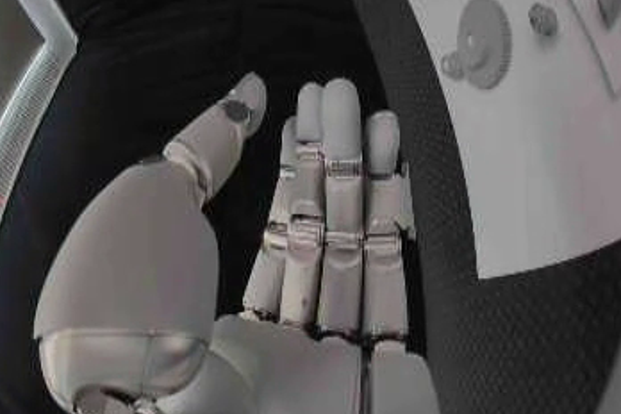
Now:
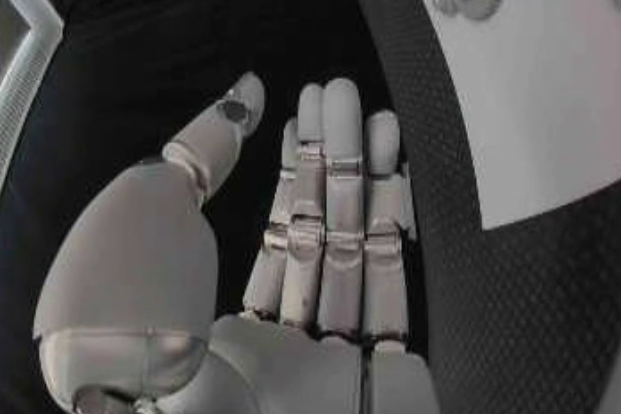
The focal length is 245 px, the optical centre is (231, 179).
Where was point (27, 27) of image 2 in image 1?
[42, 40]
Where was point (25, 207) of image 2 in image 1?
[32, 218]
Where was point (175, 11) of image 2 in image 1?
[188, 37]
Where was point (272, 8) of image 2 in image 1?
[283, 40]
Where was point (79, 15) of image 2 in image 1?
[93, 32]
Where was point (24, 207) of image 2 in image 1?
[30, 217]
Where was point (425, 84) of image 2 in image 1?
[430, 135]
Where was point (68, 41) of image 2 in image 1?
[82, 57]
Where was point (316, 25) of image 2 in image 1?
[326, 60]
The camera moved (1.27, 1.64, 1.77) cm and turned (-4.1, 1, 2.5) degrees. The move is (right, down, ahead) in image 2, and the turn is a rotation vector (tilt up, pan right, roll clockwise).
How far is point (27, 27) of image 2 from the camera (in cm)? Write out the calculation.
Same point in image 1: (42, 40)
Lens distortion: too large to triangulate
Depth ~ 123.4 cm
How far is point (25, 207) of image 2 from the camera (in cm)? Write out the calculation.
Same point in image 1: (32, 218)
Lens distortion: too large to triangulate
Depth ~ 105.1 cm
